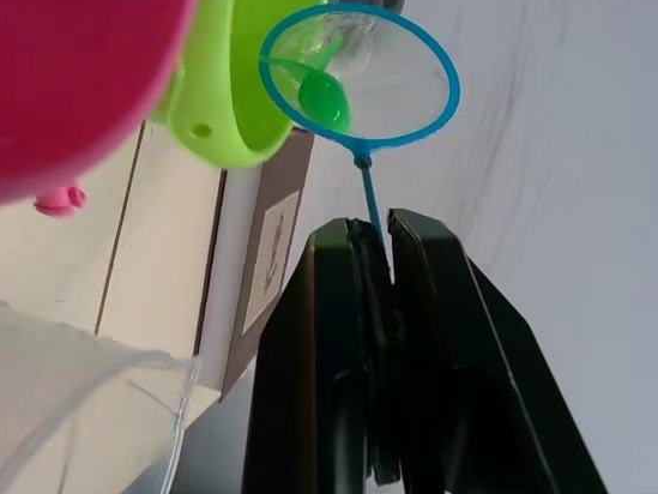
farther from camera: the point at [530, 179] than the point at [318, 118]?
Yep
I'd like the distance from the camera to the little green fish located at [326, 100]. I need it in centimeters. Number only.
16.5
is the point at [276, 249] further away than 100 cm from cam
Nope
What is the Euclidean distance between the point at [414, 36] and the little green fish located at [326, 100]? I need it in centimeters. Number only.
5.4
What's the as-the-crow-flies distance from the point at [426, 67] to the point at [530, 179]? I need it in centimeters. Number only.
55.3
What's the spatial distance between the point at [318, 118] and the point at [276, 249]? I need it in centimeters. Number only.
35.8
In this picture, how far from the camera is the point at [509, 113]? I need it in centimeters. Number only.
65.8
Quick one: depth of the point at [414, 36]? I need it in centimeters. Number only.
18.9
